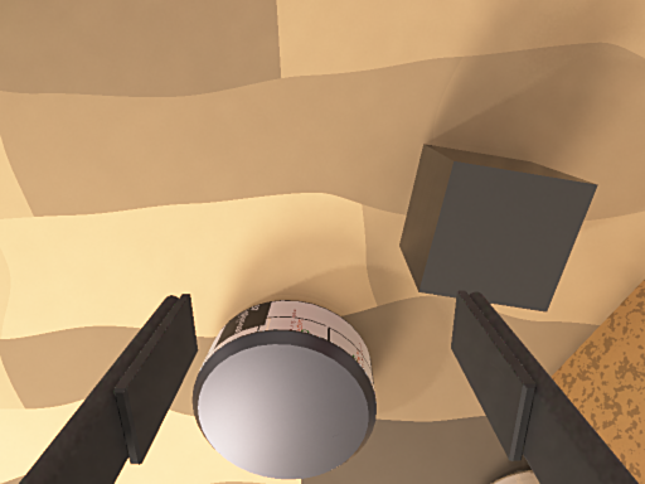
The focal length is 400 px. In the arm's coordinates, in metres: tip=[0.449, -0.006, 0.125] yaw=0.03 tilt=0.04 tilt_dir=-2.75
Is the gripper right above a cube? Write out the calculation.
Cube: at (491, 226)
Where the gripper would land: (329, 216)
Error right in the picture ≈ 0.054 m
Error up in the picture ≈ 0.010 m (measured parallel to the ground, though from here the point appears below the landing spot)
Picture right, in the arm's axes = (cos(yaw), sin(yaw)) = (cos(0.03), sin(0.03)) = (1.000, 0.030)
Picture up, in the arm's axes = (-sin(yaw), cos(yaw)) = (-0.030, 1.000)
Move = error right × picture right + error up × picture up = 0.054 × (1.000, 0.030) + 0.010 × (-0.030, 1.000) = (0.054, 0.012) m
Target = tip + move = (0.449, -0.006) + (0.054, 0.012) = (0.503, 0.006) m
Length of the move = √(0.054² + 0.012²) = 0.055 m
Lined up (within 0.02 m)? 0.055 ≥ 0.02, so no
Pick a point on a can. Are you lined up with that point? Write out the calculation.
Can: at (286, 391)
Where the gripper would land: (329, 216)
Error right in the picture ≈ -0.019 m
Error up in the picture ≈ -0.068 m
Picture right, in the arm's axes = (cos(yaw), sin(yaw)) = (cos(0.03), sin(0.03)) = (1.000, 0.030)
Picture up, in the arm's axes = (-sin(yaw), cos(yaw)) = (-0.030, 1.000)
Move = error right × picture right + error up × picture up = -0.019 × (1.000, 0.030) + (-0.068) × (-0.030, 1.000) = (-0.017, -0.069) m
Target = tip + move = (0.449, -0.006) + (-0.017, -0.069) = (0.432, -0.075) m
Length of the move = √((-0.017)² + (-0.069)²) = 0.071 m
Lined up (within 0.02 m)? 0.071 ≥ 0.02, so no
